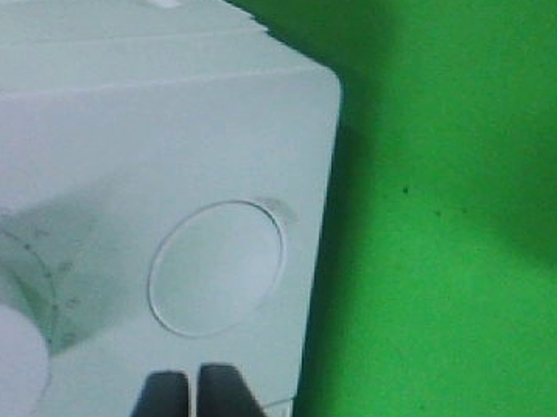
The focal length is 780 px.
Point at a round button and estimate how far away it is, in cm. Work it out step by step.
Location: (217, 266)
Opposite edges: (160, 322), (271, 211)
Span in the image = sqrt((271 - 160)**2 + (322 - 211)**2) = 157 px
Real span ~ 3.4 cm
Depth = focal length * real span / span in the image = 780 * 3.4 / 157 = 16.9 cm
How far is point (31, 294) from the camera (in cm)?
15.2
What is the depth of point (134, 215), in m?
0.153
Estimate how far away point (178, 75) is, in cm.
15.7
